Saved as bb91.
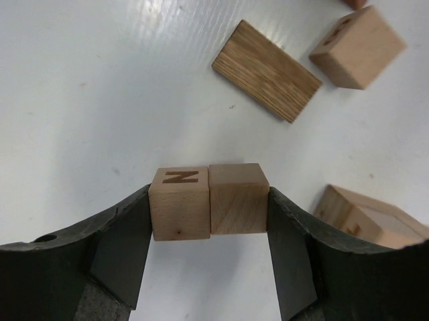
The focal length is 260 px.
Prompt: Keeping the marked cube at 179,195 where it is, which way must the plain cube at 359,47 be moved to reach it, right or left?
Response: Left

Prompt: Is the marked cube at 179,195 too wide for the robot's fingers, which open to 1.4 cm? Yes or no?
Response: Yes

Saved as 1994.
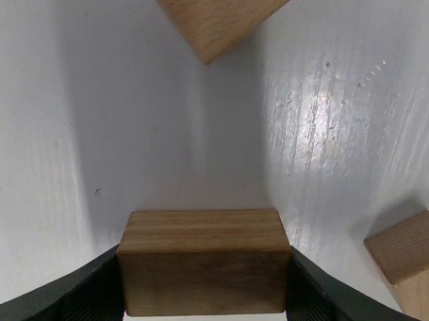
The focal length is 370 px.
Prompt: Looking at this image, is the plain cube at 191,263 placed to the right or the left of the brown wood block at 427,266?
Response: Left

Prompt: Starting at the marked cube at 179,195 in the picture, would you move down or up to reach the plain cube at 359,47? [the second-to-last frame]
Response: Up

